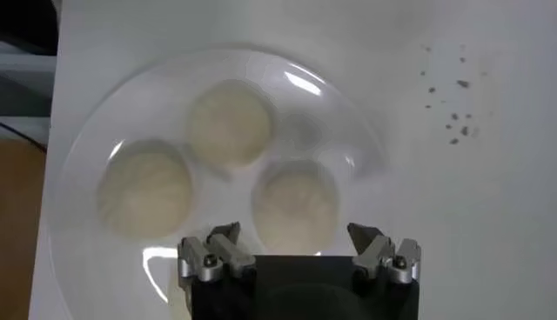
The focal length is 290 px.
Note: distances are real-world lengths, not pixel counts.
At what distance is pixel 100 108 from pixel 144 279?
16.3cm

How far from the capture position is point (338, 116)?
282mm

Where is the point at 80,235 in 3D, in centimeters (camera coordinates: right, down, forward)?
(-18.4, 6.8, 25.9)

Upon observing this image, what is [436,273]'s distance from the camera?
0.293 metres

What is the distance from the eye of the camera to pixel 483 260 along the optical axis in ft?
0.976

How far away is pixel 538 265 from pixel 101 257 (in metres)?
0.442

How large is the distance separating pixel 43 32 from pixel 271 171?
793mm

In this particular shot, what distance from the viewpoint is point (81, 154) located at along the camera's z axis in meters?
0.255

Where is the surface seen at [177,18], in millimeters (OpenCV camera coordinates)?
(-108, -147, 292)

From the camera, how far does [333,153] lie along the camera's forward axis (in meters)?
0.285

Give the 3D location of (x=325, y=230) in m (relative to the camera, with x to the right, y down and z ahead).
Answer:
(0.043, 0.069, 0.283)

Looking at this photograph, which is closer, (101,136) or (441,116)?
(101,136)

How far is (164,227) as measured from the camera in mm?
270

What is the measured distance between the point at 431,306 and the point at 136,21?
1.378 ft

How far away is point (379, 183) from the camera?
0.938 ft

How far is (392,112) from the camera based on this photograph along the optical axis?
30.2cm

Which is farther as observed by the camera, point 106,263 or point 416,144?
point 416,144

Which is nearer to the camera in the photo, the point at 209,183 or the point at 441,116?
the point at 209,183

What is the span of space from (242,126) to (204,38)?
0.102 m

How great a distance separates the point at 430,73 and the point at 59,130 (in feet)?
1.265

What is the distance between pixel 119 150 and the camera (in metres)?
0.265
